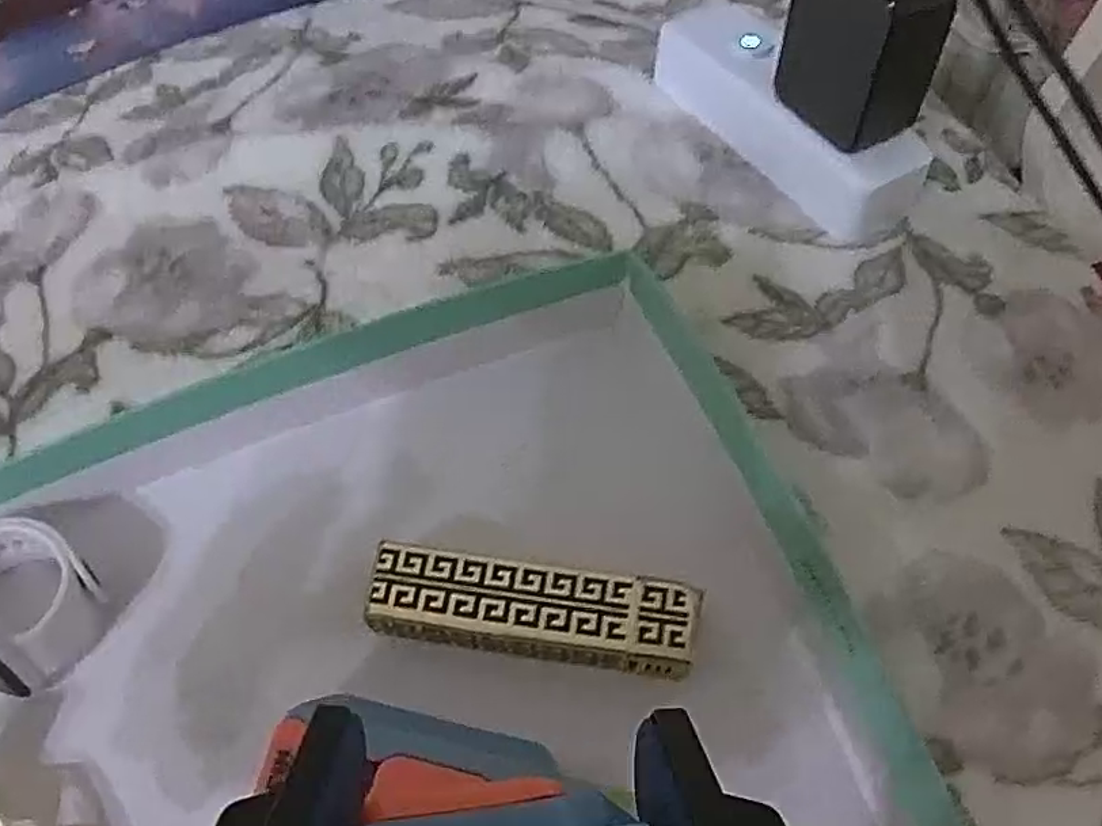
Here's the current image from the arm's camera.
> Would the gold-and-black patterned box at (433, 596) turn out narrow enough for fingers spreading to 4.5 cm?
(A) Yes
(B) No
A
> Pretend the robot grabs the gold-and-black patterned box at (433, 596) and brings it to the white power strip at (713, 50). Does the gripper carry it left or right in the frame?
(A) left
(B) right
B
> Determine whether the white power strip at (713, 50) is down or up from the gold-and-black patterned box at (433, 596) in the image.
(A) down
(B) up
B
